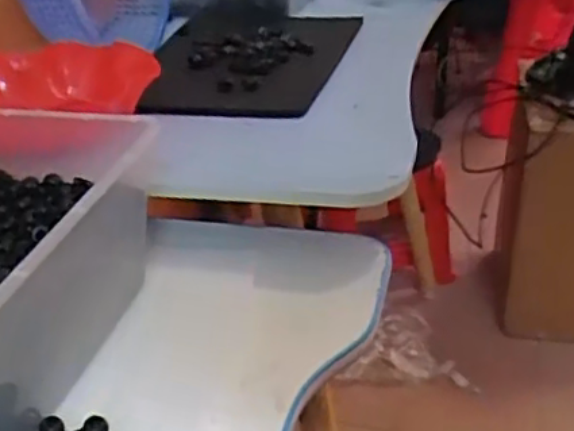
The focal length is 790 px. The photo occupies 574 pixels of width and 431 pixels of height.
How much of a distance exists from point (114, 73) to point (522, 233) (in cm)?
80.5

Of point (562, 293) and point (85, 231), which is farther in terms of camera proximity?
point (562, 293)

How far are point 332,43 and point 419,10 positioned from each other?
0.171 m

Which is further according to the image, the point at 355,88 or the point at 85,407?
the point at 355,88

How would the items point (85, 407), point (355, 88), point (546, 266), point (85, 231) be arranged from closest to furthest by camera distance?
point (85, 407) < point (85, 231) < point (355, 88) < point (546, 266)

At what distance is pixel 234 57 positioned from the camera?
3.294 ft

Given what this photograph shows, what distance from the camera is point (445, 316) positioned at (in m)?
1.781

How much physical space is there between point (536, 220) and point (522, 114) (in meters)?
0.185

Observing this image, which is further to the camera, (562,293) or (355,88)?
(562,293)

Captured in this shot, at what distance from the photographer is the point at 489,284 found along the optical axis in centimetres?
185.0

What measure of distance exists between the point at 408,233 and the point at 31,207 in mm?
1167

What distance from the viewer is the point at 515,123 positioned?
140.6cm

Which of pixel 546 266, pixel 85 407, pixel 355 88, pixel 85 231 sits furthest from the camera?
pixel 546 266

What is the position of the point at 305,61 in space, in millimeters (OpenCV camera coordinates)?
(21, -193, 1019)

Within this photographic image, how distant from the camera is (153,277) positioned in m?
0.703

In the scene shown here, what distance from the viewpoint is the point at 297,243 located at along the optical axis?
73.9 cm

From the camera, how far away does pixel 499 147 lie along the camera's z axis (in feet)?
6.790

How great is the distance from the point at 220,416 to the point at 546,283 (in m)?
1.019

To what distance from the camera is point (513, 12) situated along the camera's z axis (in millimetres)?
2288

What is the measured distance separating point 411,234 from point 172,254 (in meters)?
1.087

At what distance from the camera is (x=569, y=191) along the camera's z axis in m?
1.365

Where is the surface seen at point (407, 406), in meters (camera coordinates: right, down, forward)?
(0.218, 0.352, 1.470)

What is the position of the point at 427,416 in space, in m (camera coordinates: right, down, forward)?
(0.258, 0.376, 1.488)
